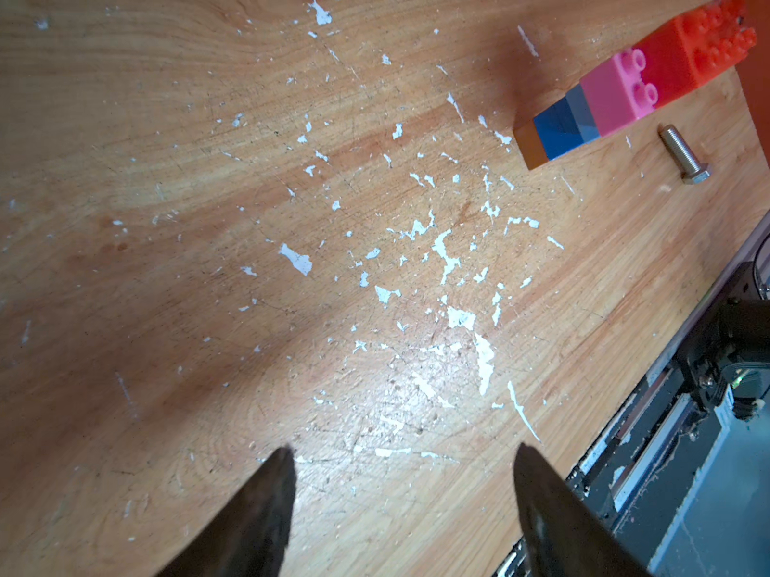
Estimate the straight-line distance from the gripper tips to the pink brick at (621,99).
18.6 cm

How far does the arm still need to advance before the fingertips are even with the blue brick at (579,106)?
14.6 cm

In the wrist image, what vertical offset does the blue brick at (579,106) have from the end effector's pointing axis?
8.7 cm up

